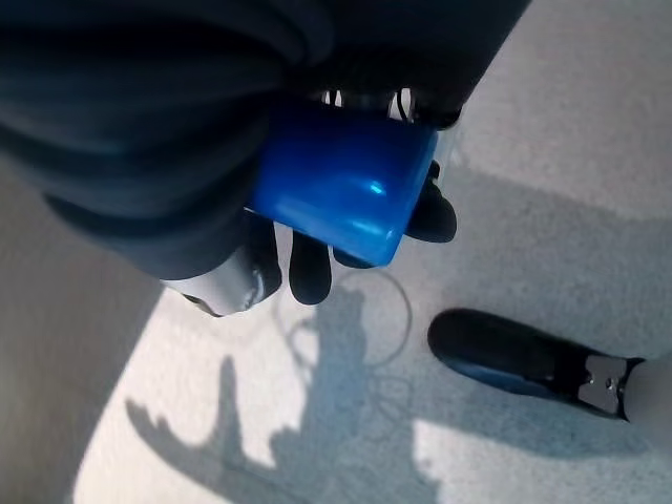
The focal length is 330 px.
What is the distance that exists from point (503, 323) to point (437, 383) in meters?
0.10

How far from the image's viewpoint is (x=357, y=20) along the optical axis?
62mm

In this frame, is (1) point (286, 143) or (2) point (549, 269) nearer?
(1) point (286, 143)

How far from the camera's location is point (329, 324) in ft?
1.27

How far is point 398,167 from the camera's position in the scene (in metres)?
0.08

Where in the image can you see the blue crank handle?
(342,189)

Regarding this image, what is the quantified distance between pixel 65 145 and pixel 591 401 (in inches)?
16.94

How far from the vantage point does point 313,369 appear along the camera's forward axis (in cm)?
37.6

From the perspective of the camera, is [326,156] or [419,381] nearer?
[326,156]

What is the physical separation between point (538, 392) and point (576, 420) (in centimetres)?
6.9

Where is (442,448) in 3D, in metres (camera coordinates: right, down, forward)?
(0.134, 0.197, 0.360)

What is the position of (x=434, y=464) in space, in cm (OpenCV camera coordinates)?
(12.3, 21.3, 35.6)

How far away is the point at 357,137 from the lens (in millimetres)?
85

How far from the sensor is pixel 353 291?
0.39 m

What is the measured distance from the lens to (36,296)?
1.302 ft

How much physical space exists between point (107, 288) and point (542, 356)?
496 mm

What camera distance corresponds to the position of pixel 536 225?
0.40 m

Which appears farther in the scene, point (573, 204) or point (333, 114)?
point (573, 204)
